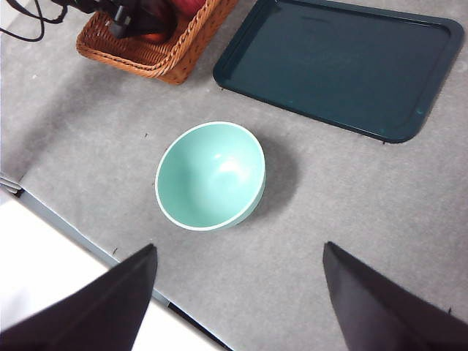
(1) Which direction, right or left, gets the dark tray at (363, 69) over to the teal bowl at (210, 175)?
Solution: left
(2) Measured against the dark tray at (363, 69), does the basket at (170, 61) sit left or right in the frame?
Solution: left
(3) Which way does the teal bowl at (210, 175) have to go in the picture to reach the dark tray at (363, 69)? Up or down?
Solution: up
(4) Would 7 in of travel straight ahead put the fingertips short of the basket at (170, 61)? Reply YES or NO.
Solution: YES
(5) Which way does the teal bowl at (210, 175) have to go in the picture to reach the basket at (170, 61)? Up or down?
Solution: up
